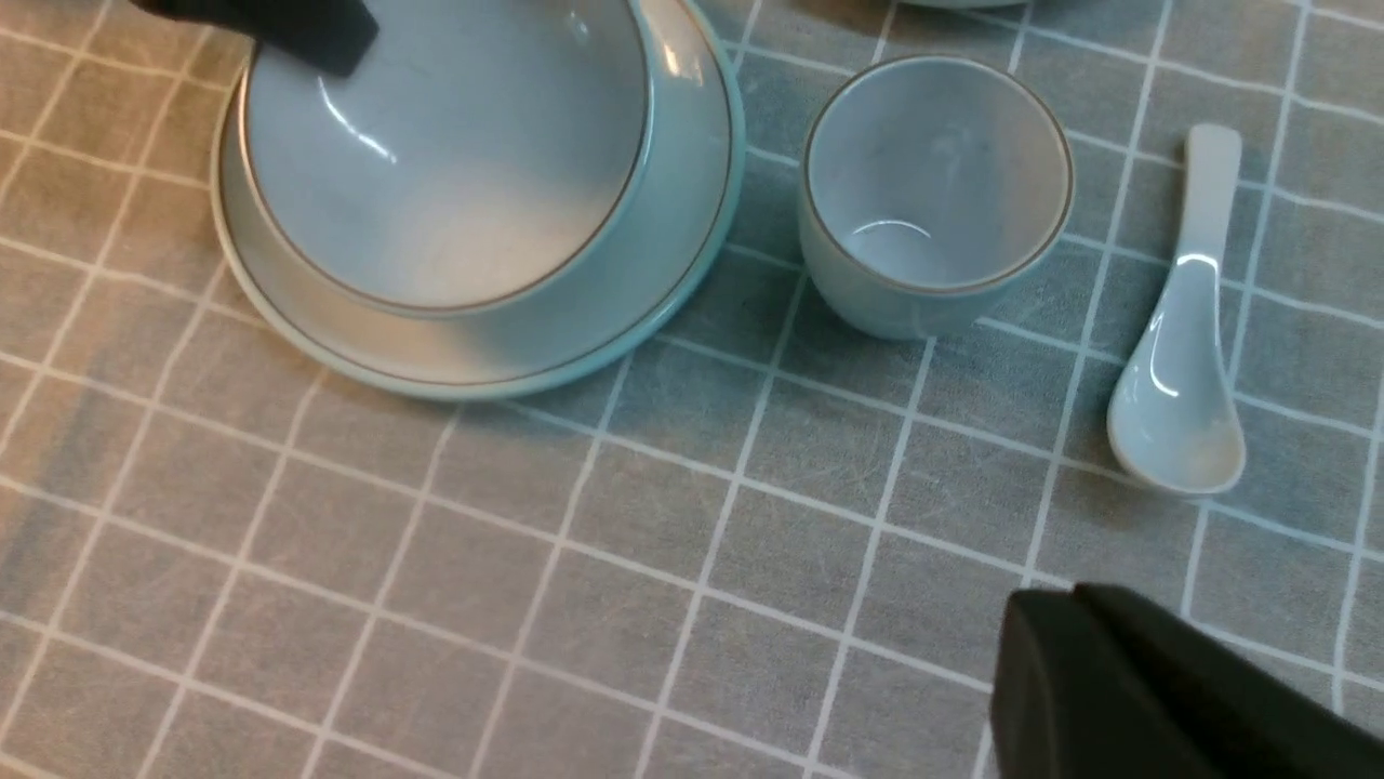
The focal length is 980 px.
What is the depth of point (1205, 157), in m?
0.339
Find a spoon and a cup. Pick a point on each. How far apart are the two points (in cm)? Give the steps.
Spoon: pixel (1174, 431), depth ~ 31.3 cm
Cup: pixel (939, 174), depth ~ 31.8 cm
Offset in the image plane ~ 11.1 cm
Depth offset = 31.8 - 31.3 = 0.5 cm
Total distance = sqrt(offset in the image plane**2 + depth offset**2) = sqrt(11.1**2 + 0.5**2) = 11.1 cm
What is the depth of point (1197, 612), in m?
0.310
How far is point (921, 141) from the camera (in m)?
0.309
